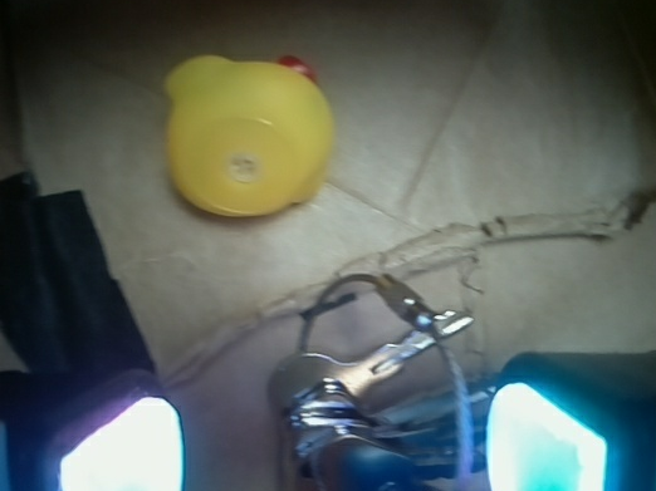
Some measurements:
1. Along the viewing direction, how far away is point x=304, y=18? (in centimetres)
10.0
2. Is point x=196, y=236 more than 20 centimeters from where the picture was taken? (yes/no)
No
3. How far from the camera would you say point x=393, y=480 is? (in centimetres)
9.3
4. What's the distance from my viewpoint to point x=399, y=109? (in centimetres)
10.1
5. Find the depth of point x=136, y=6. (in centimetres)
9.5
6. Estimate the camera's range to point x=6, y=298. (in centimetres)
8.1
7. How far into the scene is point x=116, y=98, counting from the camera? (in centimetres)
9.3
